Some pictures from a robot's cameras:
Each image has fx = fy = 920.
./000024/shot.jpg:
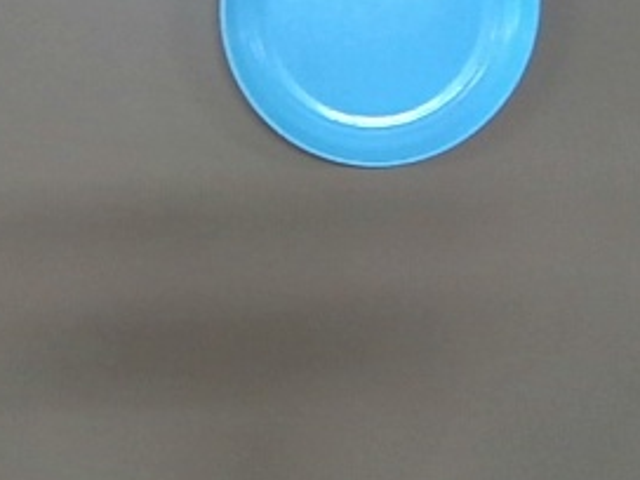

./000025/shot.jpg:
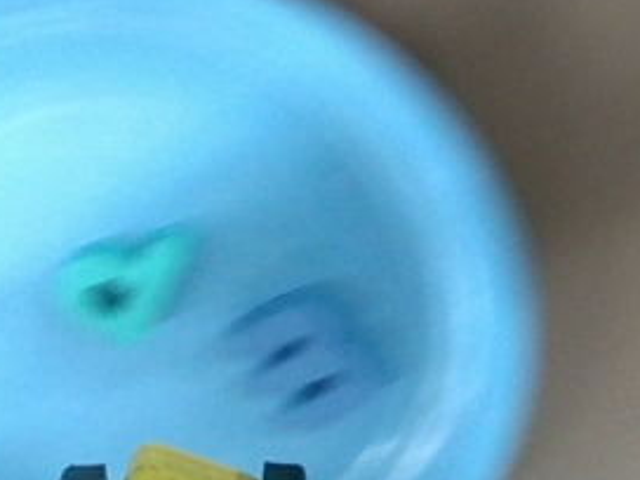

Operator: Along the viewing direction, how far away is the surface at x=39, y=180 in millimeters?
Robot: 212 millimetres.
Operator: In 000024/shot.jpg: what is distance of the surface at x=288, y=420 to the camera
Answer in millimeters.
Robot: It's 660 millimetres away.
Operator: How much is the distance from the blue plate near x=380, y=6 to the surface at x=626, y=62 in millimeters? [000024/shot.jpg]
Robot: Best guess: 170 millimetres.
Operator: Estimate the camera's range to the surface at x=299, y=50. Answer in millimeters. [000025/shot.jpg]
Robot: Close to 188 millimetres.
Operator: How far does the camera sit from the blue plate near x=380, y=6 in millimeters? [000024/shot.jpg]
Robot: Its depth is about 579 millimetres.
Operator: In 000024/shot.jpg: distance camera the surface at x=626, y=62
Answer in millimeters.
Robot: I'd say 612 millimetres.
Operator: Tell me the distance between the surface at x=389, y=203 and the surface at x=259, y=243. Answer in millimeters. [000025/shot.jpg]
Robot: Around 33 millimetres, point to point.
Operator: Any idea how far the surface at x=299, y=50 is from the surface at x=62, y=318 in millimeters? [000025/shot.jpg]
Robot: roughly 94 millimetres
